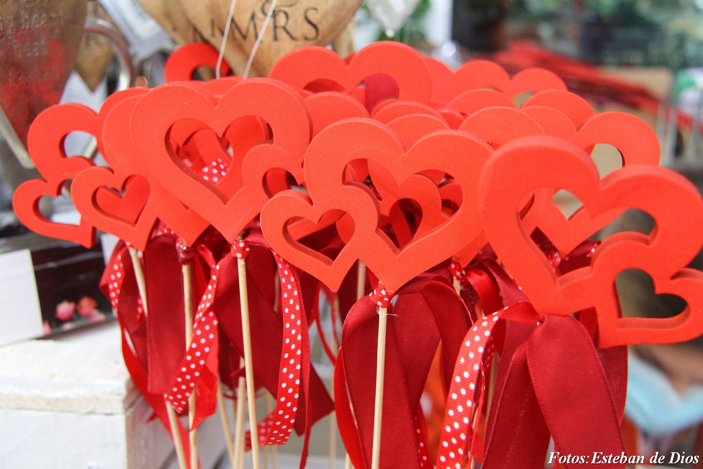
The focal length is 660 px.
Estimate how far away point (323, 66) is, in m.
0.332
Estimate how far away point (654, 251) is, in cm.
24.3
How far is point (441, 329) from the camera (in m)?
0.304
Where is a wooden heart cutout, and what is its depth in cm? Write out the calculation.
Pixel: (366, 203)
Opposite edges: (263, 228), (480, 169)
Apparent size = sqrt((480 - 263)^2 + (228 - 169)^2) = 225 px
Actual size ≈ 9.0 cm
Depth = focal length * actual size / apparent size = 660 * 9.0 / 225 = 26.4 cm
